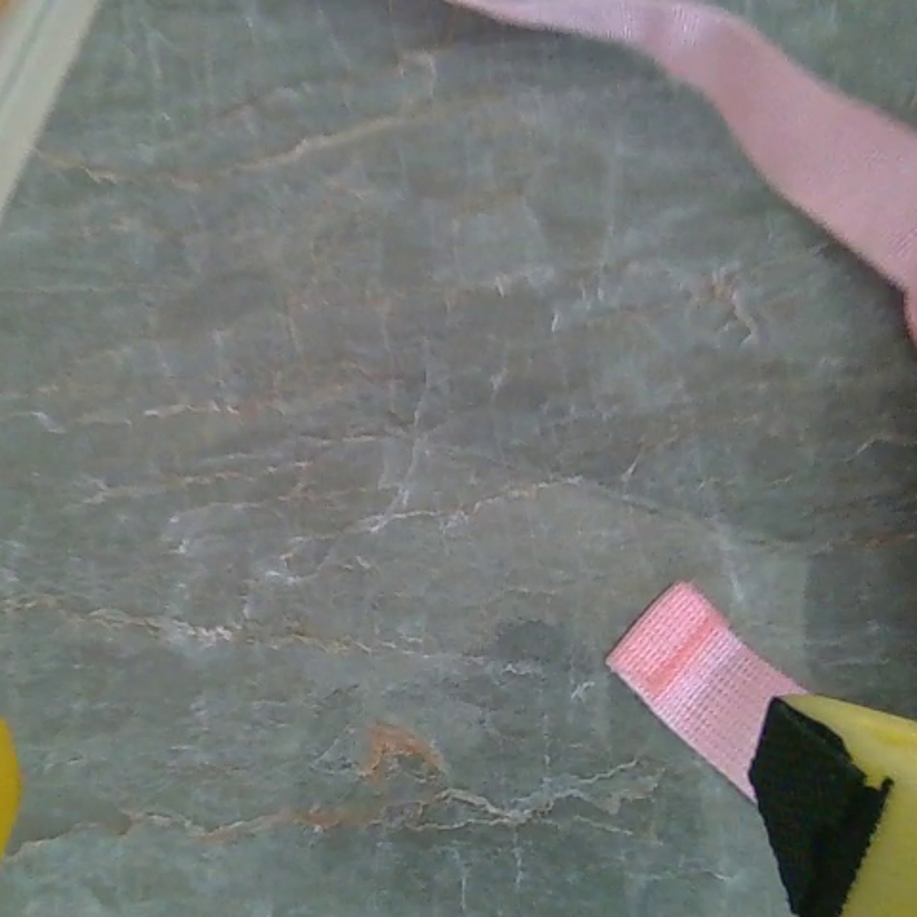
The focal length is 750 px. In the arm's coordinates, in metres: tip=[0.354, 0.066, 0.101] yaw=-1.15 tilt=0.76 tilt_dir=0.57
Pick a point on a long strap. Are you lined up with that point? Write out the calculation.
Long strap: pixel (883, 190)
Where the gripper would land, going straight down: (440, 716)
Offset right in the picture: about 0.109 m
Offset up in the picture: about 0.117 m
Picture right, in the arm's axes = (cos(yaw), sin(yaw)) = (cos(-1.15), sin(-1.15)) = (0.408, -0.913)
Picture up, in the arm's axes = (-sin(yaw), cos(yaw)) = (0.913, 0.408)
Move = offset right * picture right + offset up * picture up = 0.109 * (0.408, -0.913) + 0.117 * (0.913, 0.408) = (0.151, -0.052) m
Target = tip + move = (0.354, 0.066) + (0.151, -0.052) = (0.505, 0.014) m
Distance to move = sqrt(0.151^2 + (-0.052)^2) = 0.160 m
Lined up (within 0.02 m)? 0.160 >= 0.02, so no
